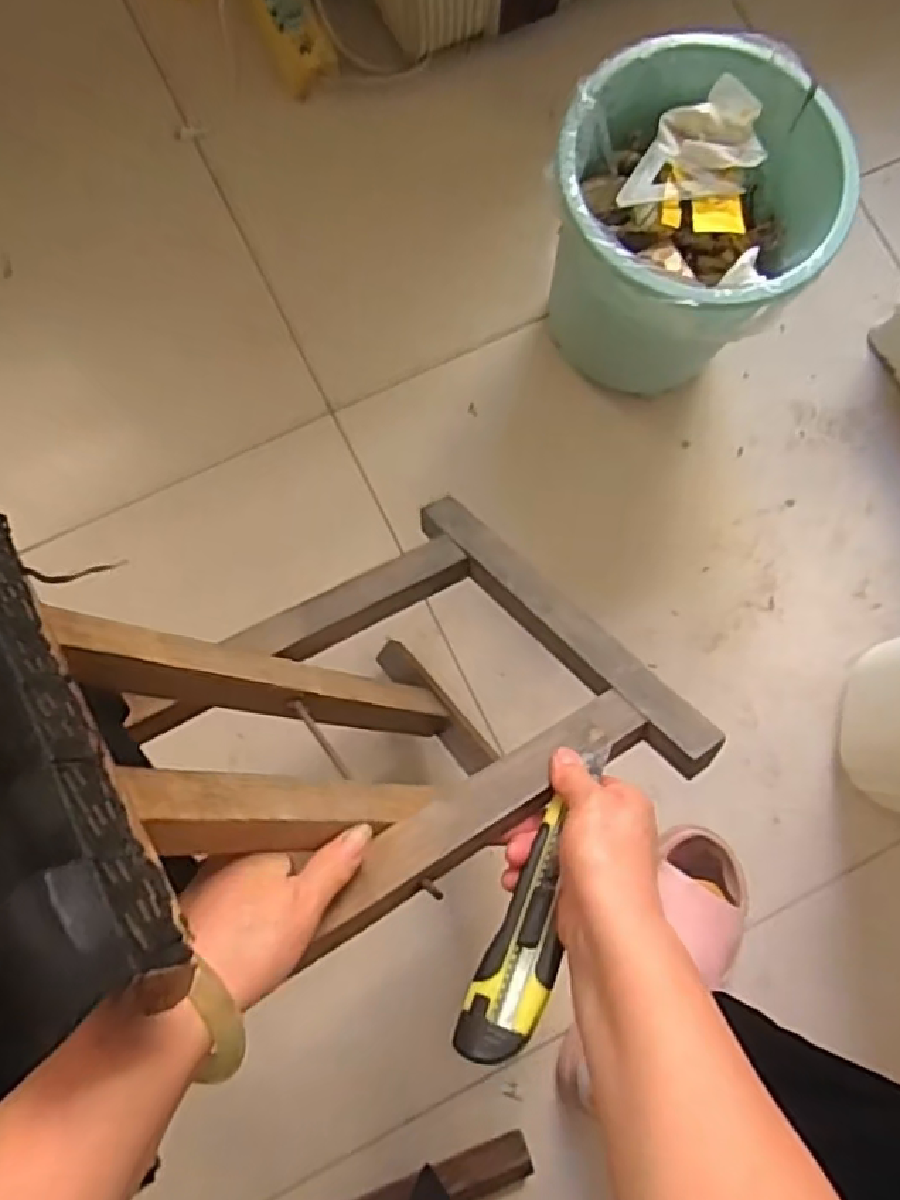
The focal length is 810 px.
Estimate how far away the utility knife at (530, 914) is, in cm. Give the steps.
Edge pixels: (609, 746), (475, 1063)
Physical size across the line of sight ≈ 18.7 cm
Apparent size = √((609 − 475)² + (1063 − 746)²) = 344 px
Distance = focal length × physical size ÷ apparent size = 810 × 18.7 ÷ 344 = 44.0 cm
